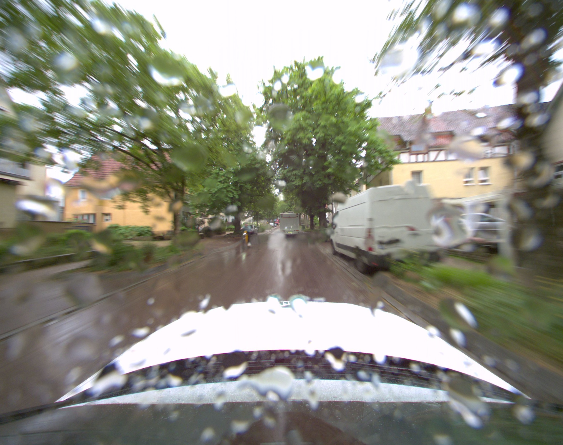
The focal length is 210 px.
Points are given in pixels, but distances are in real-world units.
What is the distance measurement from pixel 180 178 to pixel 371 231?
397 inches

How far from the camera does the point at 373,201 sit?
5744 mm

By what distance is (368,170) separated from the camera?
14.2 meters

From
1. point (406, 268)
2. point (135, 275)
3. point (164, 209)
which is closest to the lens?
point (406, 268)

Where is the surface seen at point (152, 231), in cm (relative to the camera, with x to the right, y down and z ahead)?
(-1274, 101, 2020)

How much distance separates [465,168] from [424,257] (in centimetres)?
1512

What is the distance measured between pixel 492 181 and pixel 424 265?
1612 cm

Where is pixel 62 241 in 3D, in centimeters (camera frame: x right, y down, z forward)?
(-1035, 94, 979)

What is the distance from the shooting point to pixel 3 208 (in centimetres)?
930

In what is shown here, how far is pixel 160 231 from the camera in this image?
21285mm

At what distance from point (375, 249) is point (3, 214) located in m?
15.3

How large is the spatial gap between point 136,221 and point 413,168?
1018 inches

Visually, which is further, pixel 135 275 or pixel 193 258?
pixel 193 258

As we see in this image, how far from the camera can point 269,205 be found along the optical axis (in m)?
38.9

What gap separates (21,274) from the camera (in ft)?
21.3

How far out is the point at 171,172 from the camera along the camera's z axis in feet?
32.2

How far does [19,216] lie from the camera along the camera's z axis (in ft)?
32.3

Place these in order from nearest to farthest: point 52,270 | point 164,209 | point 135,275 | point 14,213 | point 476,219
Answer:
point 135,275 → point 52,270 → point 14,213 → point 476,219 → point 164,209

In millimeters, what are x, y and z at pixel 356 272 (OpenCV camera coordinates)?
(2174, 1541, 6463)

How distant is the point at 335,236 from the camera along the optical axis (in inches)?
365

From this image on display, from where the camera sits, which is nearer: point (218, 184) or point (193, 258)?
point (193, 258)

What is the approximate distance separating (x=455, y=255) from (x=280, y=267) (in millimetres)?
6645

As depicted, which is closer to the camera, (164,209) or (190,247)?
(190,247)
